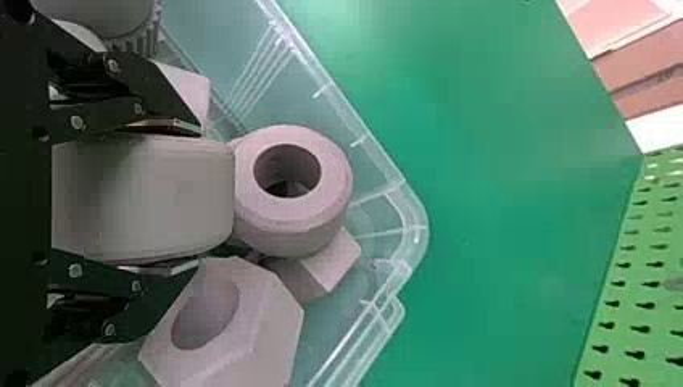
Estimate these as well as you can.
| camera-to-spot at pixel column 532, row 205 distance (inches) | 24 |
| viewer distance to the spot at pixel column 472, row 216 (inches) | 21 |
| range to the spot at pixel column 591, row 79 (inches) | 34 |
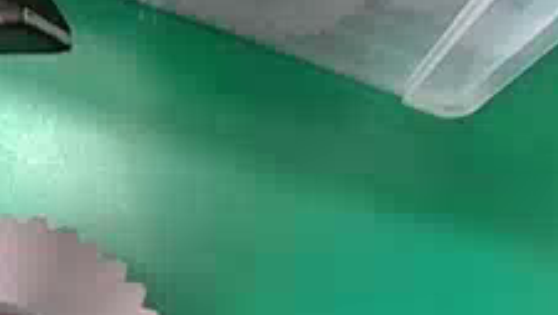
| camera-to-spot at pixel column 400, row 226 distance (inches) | 10 |
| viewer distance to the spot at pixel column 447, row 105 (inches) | 11 |
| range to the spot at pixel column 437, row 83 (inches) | 10 |
